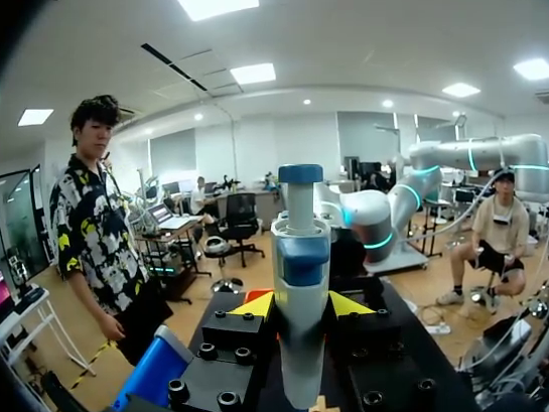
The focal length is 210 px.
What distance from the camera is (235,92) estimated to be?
343.5cm

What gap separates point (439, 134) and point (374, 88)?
131.71 inches

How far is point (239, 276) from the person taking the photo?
95.06 inches

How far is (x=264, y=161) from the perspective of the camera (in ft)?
17.090

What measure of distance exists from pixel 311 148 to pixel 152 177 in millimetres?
3681

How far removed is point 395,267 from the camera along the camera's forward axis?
6.341ft

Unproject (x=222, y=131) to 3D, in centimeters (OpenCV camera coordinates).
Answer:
(-138.4, -192.1, 520.3)

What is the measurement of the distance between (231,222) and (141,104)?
2.657 metres

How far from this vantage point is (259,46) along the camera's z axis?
1.954 metres

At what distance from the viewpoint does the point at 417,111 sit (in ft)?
13.752

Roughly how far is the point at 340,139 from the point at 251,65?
132.14 inches

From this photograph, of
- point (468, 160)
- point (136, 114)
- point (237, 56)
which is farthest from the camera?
point (136, 114)

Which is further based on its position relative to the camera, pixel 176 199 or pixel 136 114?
pixel 176 199

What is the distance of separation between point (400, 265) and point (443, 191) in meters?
2.565

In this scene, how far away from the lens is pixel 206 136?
5259 millimetres

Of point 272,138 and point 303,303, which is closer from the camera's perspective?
point 303,303

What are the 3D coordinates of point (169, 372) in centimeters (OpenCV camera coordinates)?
(-14.8, 21.5, 19.3)

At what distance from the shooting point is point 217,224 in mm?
3638

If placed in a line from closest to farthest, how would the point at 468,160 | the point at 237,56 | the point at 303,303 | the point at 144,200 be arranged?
1. the point at 303,303
2. the point at 468,160
3. the point at 237,56
4. the point at 144,200

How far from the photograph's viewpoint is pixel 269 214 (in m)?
3.956

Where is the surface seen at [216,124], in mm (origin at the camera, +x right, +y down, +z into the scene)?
(-1561, -2122, 5174)

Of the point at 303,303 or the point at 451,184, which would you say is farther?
the point at 451,184

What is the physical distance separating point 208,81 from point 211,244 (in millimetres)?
2394
